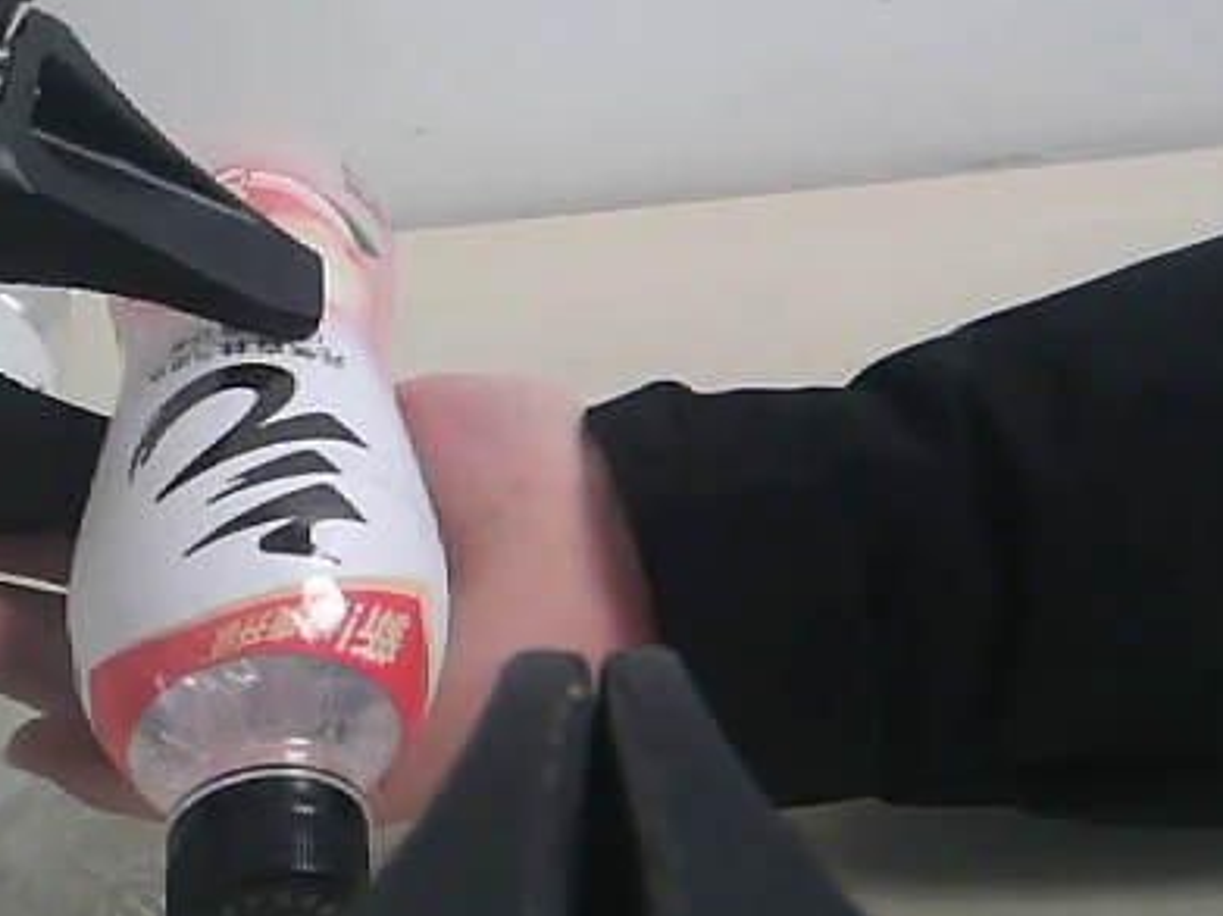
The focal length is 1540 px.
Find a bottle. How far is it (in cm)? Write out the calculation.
Location: (261, 604)
Edge pixels: (70, 602), (440, 540)
Span in pixels = sqrt((440 - 70)**2 + (602 - 540)**2) = 375 px
True span ~ 5.4 cm
Depth = focal length * true span / span in pixels = 1540 * 5.4 / 375 = 22.2 cm
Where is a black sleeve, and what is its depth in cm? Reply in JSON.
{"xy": [1205, 536], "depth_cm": 28.3}
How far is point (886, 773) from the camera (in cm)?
29.7
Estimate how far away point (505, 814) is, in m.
0.090
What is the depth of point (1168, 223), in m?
0.595
